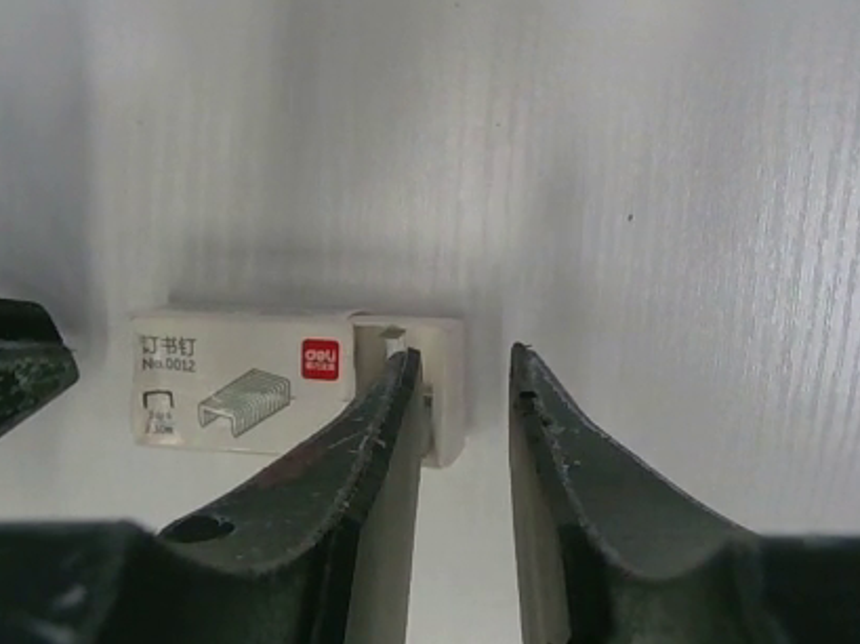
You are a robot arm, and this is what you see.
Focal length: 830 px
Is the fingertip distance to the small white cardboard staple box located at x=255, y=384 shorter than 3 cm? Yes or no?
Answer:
no
